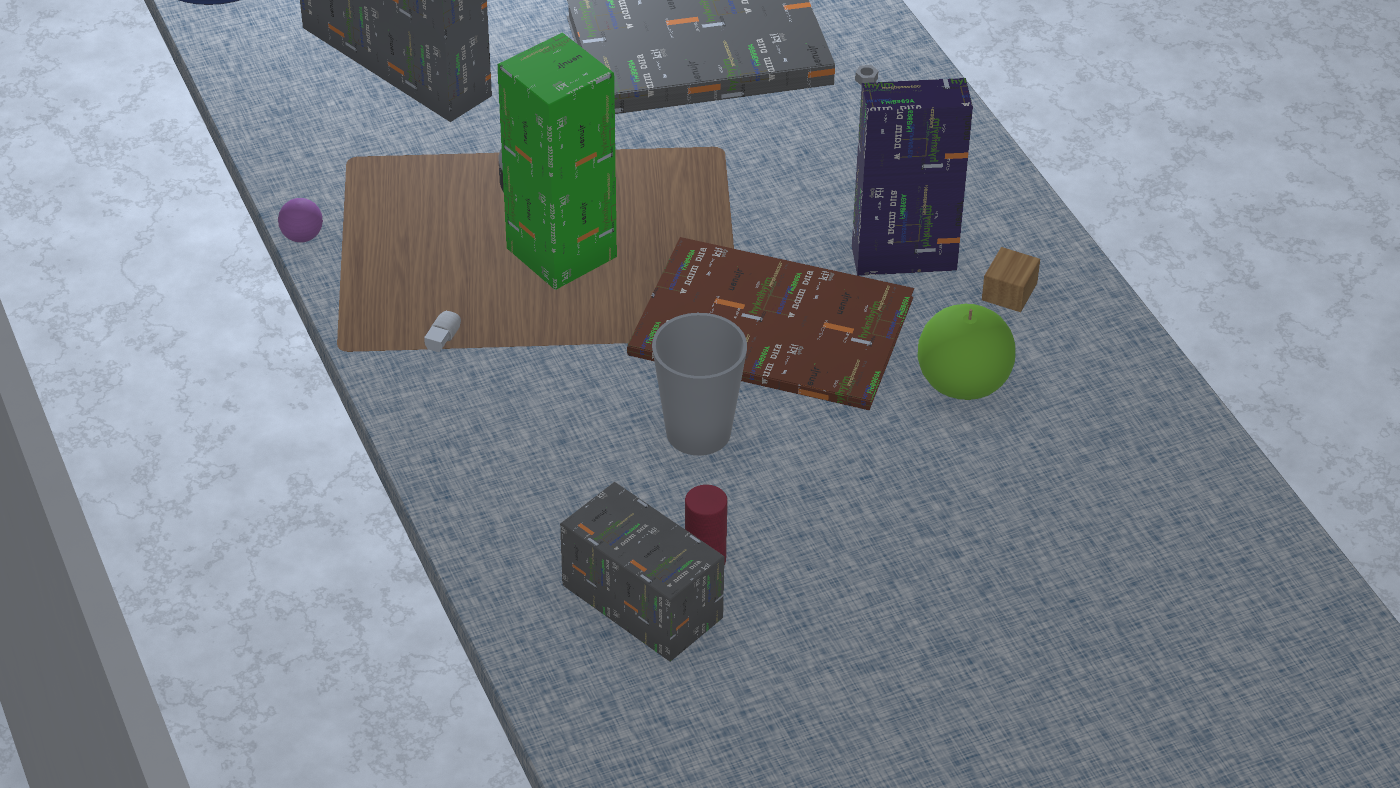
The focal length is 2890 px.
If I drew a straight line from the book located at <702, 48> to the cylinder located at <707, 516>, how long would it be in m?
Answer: 0.65 metres.
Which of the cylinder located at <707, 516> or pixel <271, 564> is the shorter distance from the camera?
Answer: The cylinder located at <707, 516>.
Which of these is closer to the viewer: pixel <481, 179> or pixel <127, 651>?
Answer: Pixel <127, 651>.
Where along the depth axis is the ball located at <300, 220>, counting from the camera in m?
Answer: 2.56 metres.
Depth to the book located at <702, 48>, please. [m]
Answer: 2.76 metres.
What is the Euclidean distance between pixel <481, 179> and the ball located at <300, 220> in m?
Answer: 0.18 metres.
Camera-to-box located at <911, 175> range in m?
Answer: 2.49 metres.
